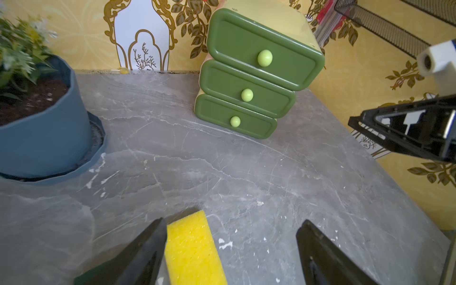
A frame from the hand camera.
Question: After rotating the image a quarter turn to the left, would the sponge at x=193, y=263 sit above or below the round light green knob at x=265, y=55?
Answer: below

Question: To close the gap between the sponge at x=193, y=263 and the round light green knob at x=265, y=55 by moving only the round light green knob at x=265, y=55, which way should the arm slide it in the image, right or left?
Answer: left

